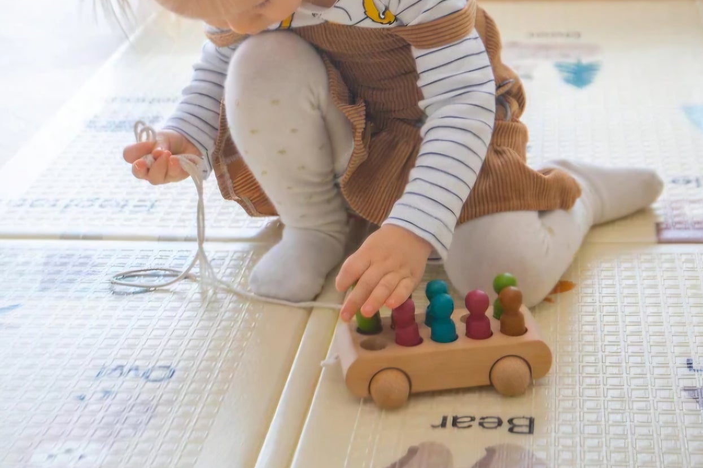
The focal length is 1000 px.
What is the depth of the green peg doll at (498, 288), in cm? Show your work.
Opposite edges: (513, 276), (493, 315)
Physical size ~ 3.2 cm
Apparent size = sqrt((513 - 493)**2 + (315 - 276)**2) = 44 px
Distance from the camera = focal length * physical size / apparent size = 1000 * 3.2 / 44 = 72.7 cm
